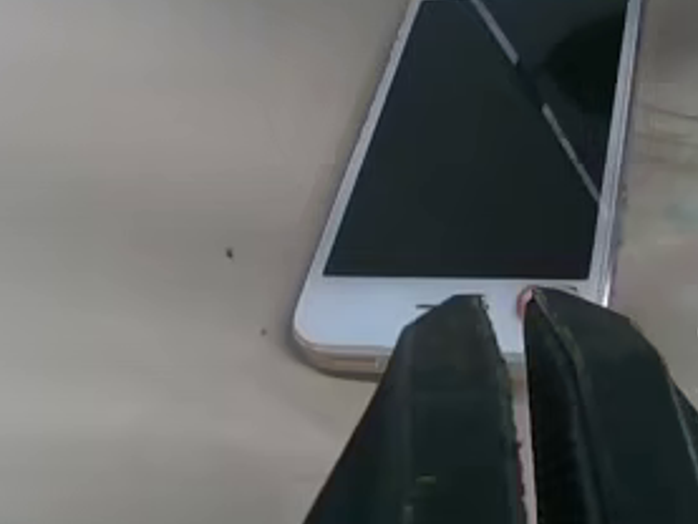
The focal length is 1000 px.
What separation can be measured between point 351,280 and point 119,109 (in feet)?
0.221

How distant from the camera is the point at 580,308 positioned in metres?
0.087

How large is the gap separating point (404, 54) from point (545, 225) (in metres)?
0.059

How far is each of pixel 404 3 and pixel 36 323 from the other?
118 millimetres

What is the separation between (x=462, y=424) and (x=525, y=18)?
6.74 inches

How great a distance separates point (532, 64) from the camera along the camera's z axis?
216 mm

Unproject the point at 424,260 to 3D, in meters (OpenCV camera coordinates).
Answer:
(0.014, 0.000, 0.188)

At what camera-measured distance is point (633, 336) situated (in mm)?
82

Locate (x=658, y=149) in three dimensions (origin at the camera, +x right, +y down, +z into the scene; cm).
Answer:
(6.8, -2.5, 21.4)

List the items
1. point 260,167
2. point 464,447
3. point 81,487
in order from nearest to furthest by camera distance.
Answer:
point 464,447 < point 81,487 < point 260,167

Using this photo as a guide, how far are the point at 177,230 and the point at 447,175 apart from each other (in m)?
0.054

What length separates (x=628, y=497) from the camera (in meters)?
0.064

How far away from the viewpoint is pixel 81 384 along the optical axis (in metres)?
0.172

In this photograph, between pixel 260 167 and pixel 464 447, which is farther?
pixel 260 167

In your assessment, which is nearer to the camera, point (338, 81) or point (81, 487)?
point (81, 487)

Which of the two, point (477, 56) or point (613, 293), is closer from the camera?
point (613, 293)

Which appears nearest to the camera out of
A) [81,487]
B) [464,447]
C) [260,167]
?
[464,447]

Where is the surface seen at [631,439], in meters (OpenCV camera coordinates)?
(0.020, 0.012, 0.068)

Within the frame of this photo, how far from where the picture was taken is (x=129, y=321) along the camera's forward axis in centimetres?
18.2

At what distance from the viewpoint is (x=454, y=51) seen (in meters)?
0.222

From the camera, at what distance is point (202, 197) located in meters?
0.201

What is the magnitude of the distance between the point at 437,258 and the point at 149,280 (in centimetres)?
5.4

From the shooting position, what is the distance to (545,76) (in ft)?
0.699
